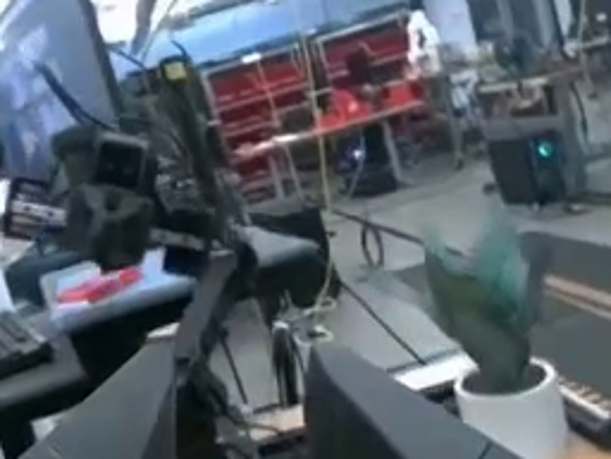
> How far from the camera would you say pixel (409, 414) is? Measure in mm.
Looks like 84 mm.
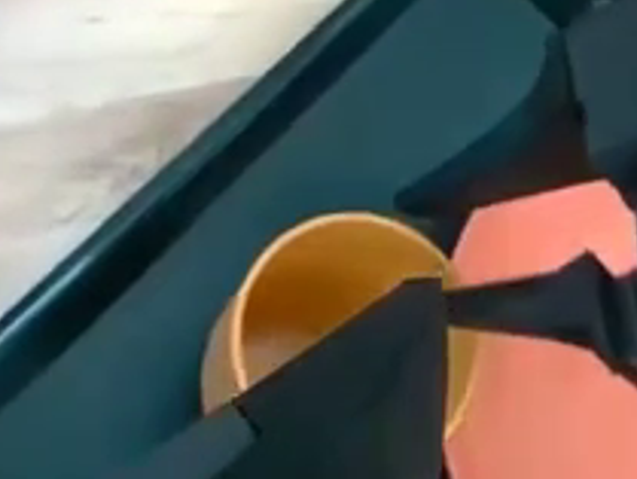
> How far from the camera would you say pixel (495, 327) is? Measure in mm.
Looks like 293 mm.
